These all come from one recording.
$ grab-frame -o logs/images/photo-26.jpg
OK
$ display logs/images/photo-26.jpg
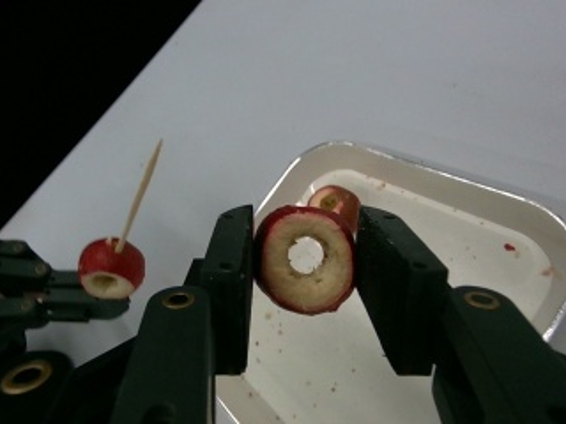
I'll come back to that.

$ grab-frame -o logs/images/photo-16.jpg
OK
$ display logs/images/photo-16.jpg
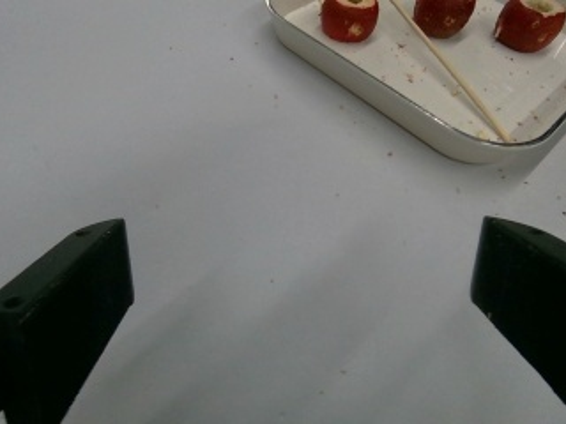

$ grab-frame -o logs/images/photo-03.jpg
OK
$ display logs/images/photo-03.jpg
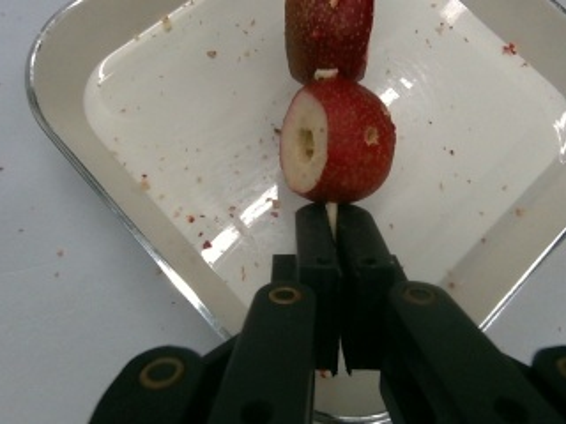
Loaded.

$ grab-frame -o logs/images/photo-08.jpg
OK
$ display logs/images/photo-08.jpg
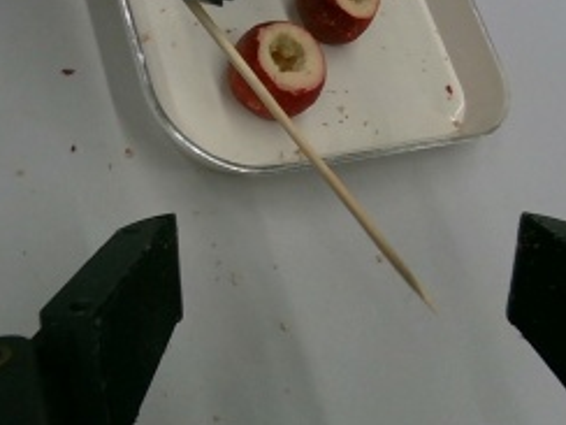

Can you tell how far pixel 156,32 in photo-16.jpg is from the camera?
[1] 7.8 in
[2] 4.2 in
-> 1
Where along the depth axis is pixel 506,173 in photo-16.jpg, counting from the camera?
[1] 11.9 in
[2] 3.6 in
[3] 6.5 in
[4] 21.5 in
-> 3
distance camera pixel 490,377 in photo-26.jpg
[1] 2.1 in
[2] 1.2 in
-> 1
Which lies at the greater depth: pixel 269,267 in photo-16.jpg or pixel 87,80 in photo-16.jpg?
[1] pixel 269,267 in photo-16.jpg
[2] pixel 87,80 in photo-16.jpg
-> 2
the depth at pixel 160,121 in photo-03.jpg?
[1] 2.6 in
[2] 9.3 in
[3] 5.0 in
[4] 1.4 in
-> 3
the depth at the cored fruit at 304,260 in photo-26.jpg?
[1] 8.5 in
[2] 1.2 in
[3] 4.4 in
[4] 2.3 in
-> 1
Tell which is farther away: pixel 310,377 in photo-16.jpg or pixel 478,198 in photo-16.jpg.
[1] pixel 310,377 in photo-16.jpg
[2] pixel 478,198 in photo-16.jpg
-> 2
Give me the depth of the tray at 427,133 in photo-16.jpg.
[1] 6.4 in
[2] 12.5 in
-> 1
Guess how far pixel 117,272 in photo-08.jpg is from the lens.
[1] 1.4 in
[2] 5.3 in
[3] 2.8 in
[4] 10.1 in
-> 3
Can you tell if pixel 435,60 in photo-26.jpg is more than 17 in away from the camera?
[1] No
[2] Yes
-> 1
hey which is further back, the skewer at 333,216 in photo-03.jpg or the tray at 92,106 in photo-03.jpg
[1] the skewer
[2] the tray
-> 2
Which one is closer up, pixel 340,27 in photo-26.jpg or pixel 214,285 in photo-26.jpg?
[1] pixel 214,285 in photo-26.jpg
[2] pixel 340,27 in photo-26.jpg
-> 1
